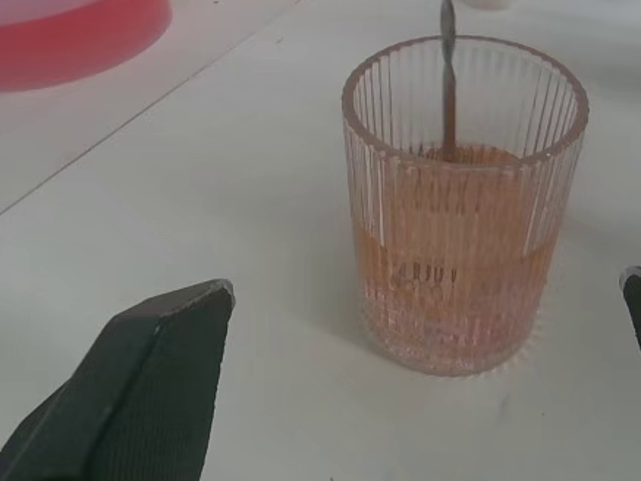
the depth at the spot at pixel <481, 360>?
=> 197 mm.
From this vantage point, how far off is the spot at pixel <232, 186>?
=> 294 mm.
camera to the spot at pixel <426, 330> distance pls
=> 194 mm.
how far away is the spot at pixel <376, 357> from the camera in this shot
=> 213 mm.
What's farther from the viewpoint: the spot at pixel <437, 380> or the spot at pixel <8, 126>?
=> The spot at pixel <8, 126>.
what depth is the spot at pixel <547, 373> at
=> 197 mm.
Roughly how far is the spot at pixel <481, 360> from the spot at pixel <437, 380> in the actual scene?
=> 17 mm.
